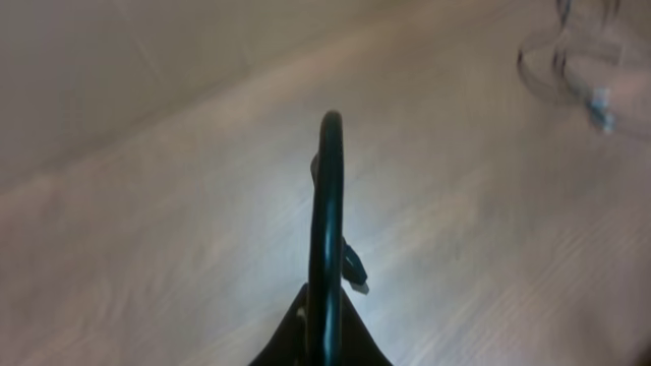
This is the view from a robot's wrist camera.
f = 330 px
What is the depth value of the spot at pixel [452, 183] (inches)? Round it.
22 inches
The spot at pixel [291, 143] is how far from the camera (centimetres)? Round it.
56 centimetres
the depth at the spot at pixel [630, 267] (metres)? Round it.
0.52 metres
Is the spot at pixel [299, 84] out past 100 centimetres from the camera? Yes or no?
no
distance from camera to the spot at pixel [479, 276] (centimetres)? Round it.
51 centimetres
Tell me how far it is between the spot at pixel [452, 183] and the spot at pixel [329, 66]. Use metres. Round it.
0.31 metres
